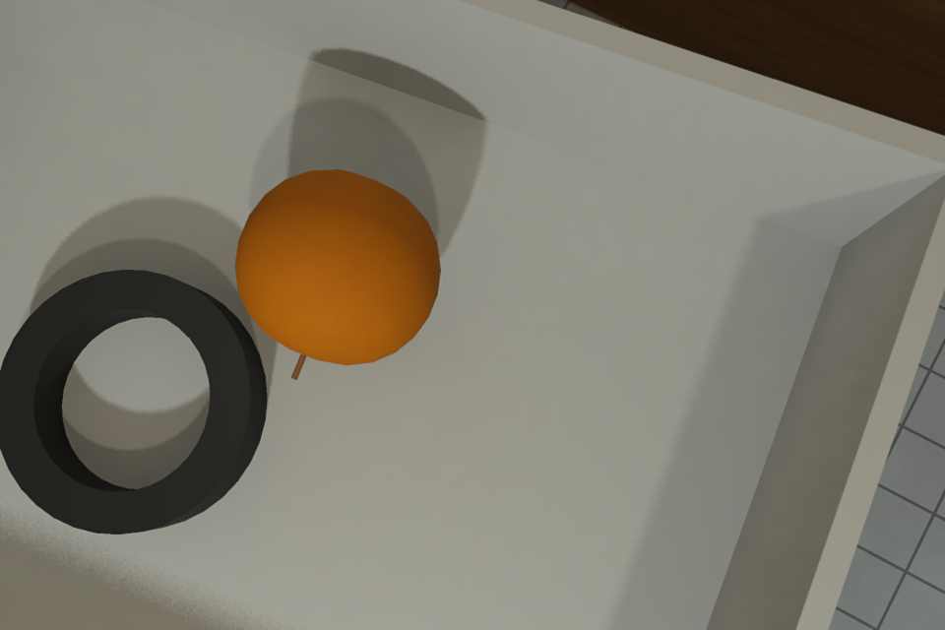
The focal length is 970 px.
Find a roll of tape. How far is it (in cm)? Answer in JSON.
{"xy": [49, 369], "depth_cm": 41.5}
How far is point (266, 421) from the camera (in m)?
0.42
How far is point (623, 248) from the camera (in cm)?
42.0
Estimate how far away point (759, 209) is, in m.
0.41
